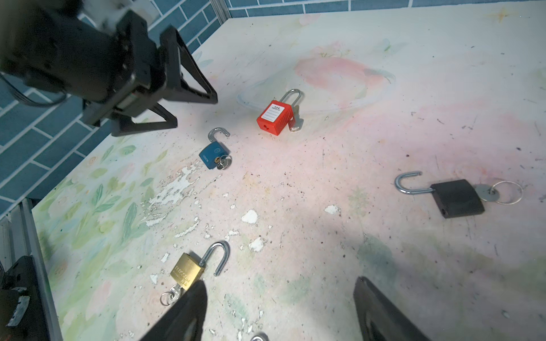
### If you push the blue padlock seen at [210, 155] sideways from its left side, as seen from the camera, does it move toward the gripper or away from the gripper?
toward the gripper

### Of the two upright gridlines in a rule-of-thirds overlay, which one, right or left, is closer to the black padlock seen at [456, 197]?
right

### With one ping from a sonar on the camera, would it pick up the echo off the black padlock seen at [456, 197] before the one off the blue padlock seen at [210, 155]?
yes

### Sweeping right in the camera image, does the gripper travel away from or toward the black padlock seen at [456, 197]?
toward

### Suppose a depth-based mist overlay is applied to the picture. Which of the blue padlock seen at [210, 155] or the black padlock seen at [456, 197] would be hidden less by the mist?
the black padlock

